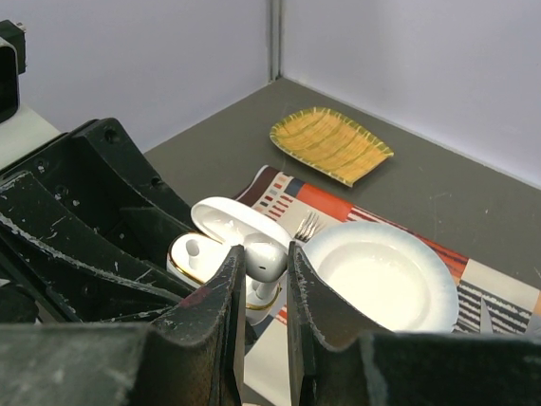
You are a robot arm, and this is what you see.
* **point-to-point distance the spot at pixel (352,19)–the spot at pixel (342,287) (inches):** 22
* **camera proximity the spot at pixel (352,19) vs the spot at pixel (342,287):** spot at pixel (342,287)
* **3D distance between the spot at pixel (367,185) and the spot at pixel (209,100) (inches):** 16
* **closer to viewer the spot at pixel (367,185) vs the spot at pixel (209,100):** spot at pixel (367,185)
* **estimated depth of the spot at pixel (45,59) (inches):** 22
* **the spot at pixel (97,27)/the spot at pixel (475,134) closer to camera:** spot at pixel (97,27)
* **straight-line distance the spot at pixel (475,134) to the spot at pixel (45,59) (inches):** 30
